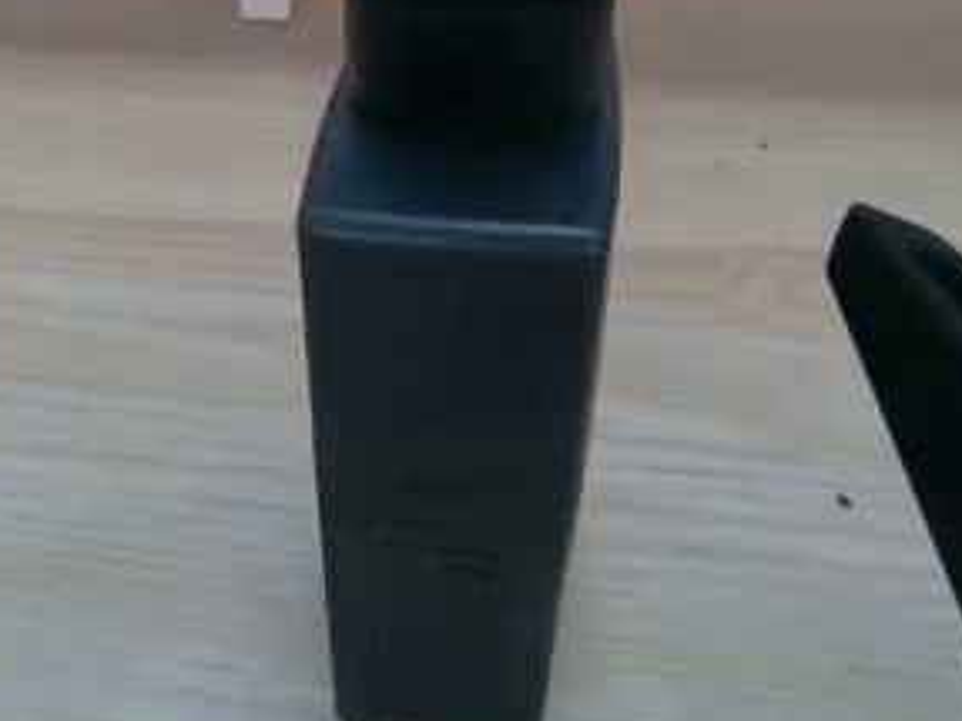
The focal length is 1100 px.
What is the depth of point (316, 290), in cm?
11.7
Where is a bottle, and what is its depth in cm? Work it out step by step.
Location: (460, 189)
Edges: (299, 217), (609, 250)
Size in the image = √((609 - 299)² + (250 - 217)²) = 312 px
True size ≈ 3.1 cm
Distance = focal length × true size / size in the image = 1100 × 3.1 / 312 = 10.9 cm
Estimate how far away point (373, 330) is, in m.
0.12
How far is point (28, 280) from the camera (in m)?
0.27
